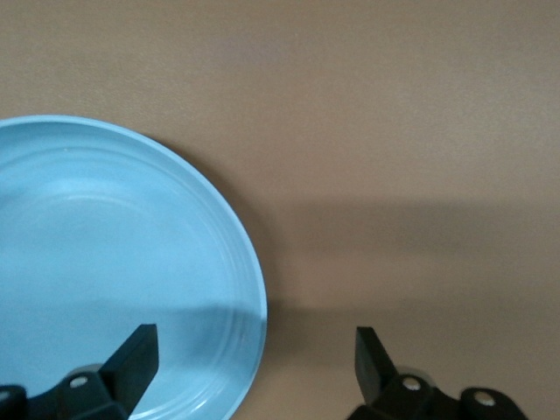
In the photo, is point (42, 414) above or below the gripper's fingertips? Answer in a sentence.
In the photo, point (42, 414) is below the gripper's fingertips.
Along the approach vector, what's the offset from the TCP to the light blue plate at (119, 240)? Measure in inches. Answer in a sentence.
It's 1.1in.
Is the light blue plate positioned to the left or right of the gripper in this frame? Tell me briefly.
Left for the light blue plate.
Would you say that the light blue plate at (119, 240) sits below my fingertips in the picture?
No.
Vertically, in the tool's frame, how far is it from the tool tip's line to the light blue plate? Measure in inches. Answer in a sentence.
It's 1.6in up.
